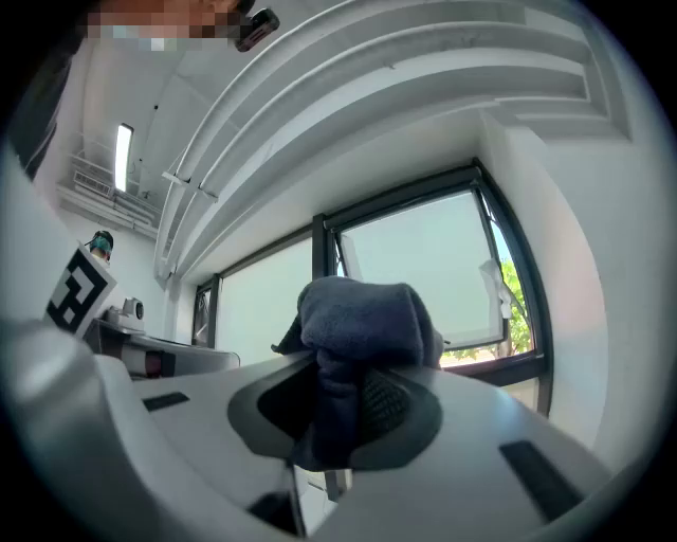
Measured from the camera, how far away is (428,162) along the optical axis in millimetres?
610

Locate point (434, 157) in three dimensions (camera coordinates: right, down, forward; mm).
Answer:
(434, -525, 581)

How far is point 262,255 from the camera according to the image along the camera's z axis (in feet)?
4.167

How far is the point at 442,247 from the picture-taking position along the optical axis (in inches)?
28.65

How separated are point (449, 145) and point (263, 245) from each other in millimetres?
1351

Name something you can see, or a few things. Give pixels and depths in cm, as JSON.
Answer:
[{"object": "cloth", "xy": [360, 329], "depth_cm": 8.1}]

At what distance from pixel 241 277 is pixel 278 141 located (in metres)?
1.289

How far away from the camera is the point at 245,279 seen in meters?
1.411

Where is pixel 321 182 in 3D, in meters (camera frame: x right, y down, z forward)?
(-0.093, -0.433, 0.721)

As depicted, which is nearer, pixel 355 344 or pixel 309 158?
pixel 355 344

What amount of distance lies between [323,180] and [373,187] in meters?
0.266

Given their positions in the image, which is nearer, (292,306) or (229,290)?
(292,306)

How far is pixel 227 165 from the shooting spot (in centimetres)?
72.4

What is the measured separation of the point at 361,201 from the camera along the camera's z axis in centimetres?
84.7

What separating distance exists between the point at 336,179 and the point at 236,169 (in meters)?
0.631

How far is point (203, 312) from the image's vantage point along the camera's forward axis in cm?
184.4

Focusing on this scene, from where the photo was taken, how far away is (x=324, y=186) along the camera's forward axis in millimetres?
748

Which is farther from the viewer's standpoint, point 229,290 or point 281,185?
point 229,290
